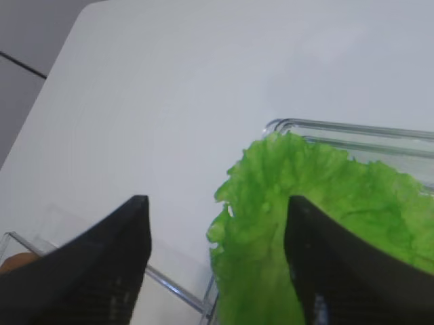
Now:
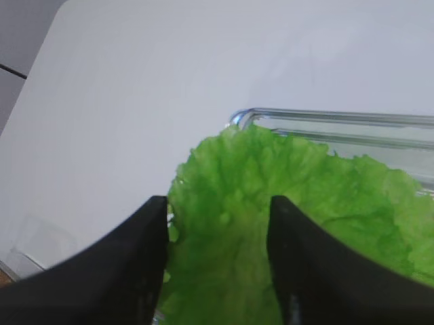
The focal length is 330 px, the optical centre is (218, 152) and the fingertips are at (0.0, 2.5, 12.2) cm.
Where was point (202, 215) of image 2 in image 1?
[250, 203]
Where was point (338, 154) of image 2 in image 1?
[356, 159]
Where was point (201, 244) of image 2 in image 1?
[248, 226]
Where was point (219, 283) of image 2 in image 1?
[260, 258]
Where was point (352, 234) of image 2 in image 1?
[366, 225]
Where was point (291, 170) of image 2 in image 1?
[317, 171]
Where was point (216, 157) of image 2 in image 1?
[261, 157]
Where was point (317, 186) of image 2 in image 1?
[337, 185]
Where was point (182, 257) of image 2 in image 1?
[236, 234]
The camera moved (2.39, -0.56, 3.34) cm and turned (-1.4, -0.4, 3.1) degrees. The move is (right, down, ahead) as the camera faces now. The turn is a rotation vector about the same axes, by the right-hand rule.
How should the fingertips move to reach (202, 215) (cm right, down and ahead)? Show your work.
Same point in image 1: (250, 203)
Lens distortion: small
With the camera's turn undone = (250, 203) rotated by (1.4, 0.4, -3.1) degrees = (255, 193)
Shift in x = 255 - 202 = 53 px
Pixels from centre = 255 - 218 = 37 px
Depth = (focal length * move right - pixels from centre * move ahead) / shift = (330 * 2.39 - 37 * 3.34) / 53 = (788.7 - 123.58) / 53 = 665.12 / 53 = 12.5 cm
Right of the camera = (x - centre x) * depth / focal length = (202 - 218) * 12.5 / 330 = -0.6 cm
Down from the camera = (y - centre y) * depth / focal length = (215 - 152) * 12.5 / 330 = 2.4 cm
From the fingertips = (right, down, depth) - fingertips = (-0.6, 2.4, 12.5) - (0.0, 2.5, 12.2) = (-0.6, -0.1, 0.3) cm
Between the fingers? yes
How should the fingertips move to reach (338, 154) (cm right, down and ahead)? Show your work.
Same point in image 1: (356, 159)
Lens distortion: small
With the camera's turn undone = (356, 159) rotated by (1.4, 0.4, -3.1) degrees = (359, 143)
Shift in x = 359 - 338 = 21 px
Pixels from centre = 359 - 218 = 141 px
Depth = (focal length * move right - pixels from centre * move ahead) / shift = (330 * 2.39 - 141 * 3.34) / 21 = (788.7 - 470.94) / 21 = 317.76 / 21 = 15.1 cm
Right of the camera = (x - centre x) * depth / focal length = (338 - 218) * 15.1 / 330 = 5.5 cm
Down from the camera = (y - centre y) * depth / focal length = (154 - 152) * 15.1 / 330 = 0.1 cm
From the fingertips = (right, down, depth) - fingertips = (5.5, 0.1, 15.1) - (0.0, 2.5, 12.2) = (5.5, -2.4, 2.9) cm
Between the fingers? no
